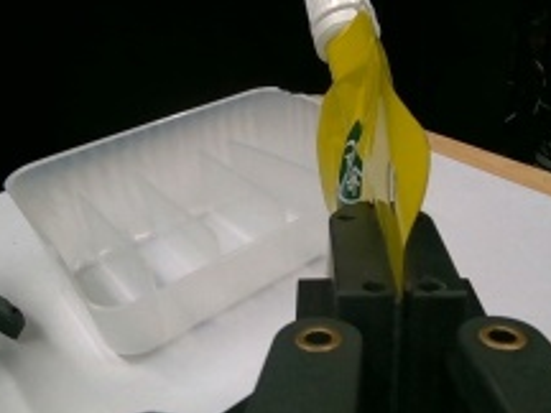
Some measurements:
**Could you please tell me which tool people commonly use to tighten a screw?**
A screwdriver

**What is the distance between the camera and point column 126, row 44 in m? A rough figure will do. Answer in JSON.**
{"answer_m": 1.15}

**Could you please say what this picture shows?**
A black gripper holds a yellow pouch with a white cap above a white surface, with a translucent divided tray nearby.

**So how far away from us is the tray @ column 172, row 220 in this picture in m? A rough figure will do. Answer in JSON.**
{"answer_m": 0.42}

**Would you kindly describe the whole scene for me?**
In the foreground, dark gripper jaws with brass-coloured rings are pinching a shiny yellow packet topped by a white cap. Behind them, a clear plastic tray with several compartments rests on a white surface. The background is very dark, and a strip of wood-coloured edge is visible on the right.

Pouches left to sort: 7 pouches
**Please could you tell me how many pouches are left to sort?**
7 pouches

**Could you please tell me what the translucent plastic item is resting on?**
A white surface

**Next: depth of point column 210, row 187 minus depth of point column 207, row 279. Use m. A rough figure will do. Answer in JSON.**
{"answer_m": 0.13}

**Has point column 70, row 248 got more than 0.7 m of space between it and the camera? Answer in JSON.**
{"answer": false}

